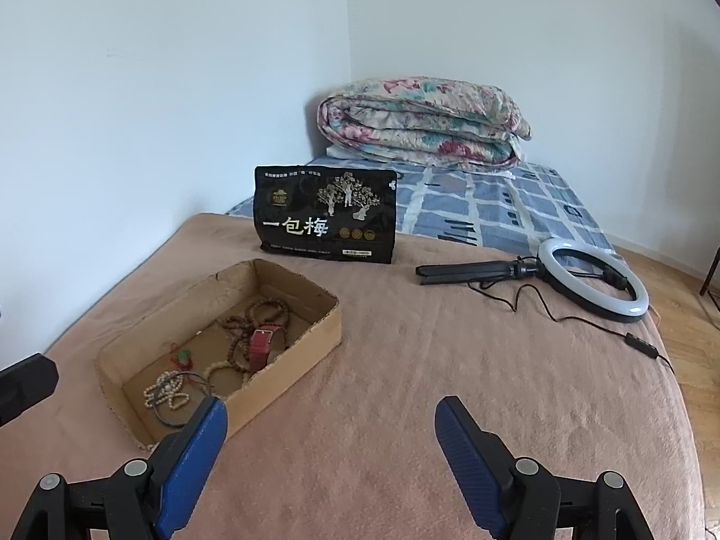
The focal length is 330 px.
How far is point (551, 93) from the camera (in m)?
0.983
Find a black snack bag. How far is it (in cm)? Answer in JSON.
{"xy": [327, 217], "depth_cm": 51.1}
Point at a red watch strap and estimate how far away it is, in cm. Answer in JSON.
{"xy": [261, 351], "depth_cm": 31.3}
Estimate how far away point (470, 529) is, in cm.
21.5
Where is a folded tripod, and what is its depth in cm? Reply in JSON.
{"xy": [473, 272], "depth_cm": 47.3}
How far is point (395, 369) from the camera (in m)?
0.359
